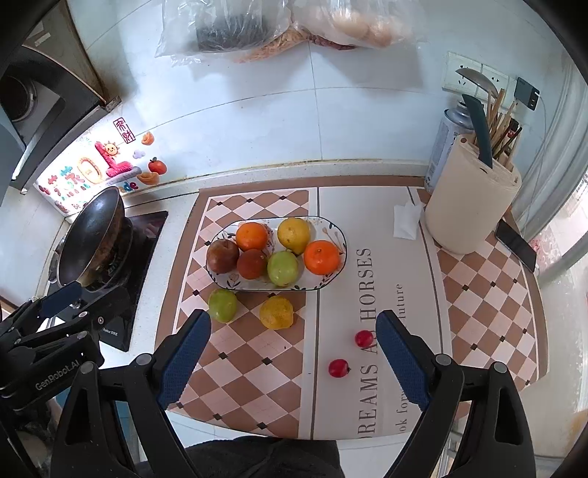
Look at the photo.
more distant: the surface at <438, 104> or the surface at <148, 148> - The surface at <148, 148>.
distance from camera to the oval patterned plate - 393 millimetres.
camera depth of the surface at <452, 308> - 342 millimetres.
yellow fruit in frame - 1.
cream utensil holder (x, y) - <470, 205>
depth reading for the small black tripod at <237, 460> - No small black tripod in this image.
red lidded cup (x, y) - Not visible.
